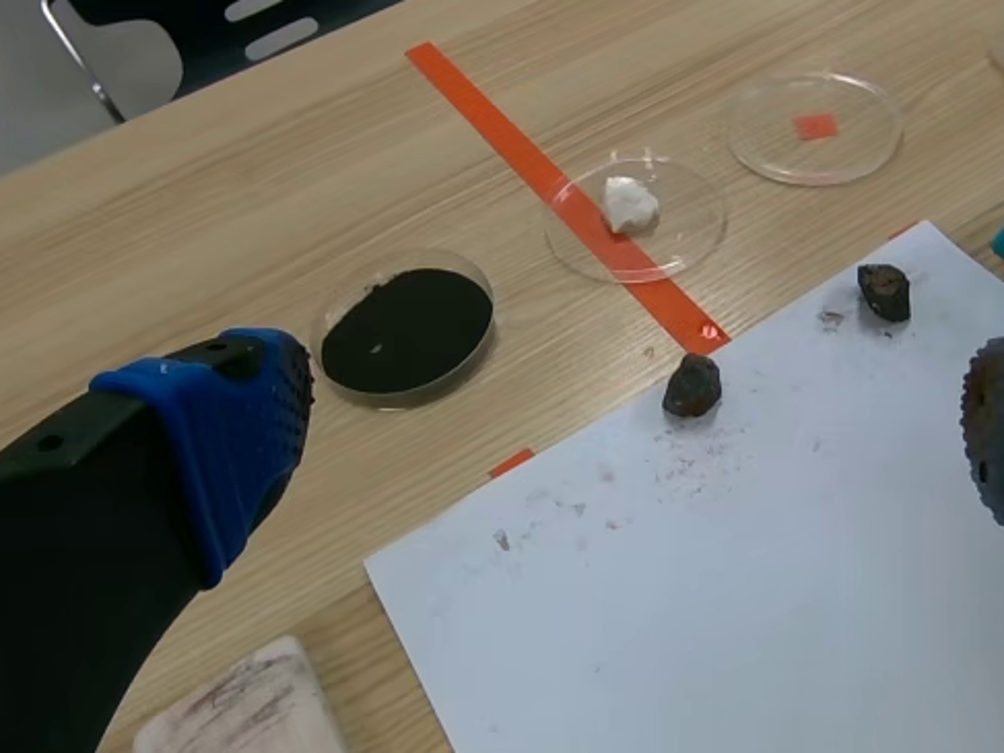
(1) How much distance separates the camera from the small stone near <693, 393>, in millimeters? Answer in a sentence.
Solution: The depth of the small stone near <693, 393> is 331 millimeters.
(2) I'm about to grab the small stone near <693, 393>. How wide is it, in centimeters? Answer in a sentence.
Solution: The real width of the small stone near <693, 393> is roughly 2.2 centimeters.
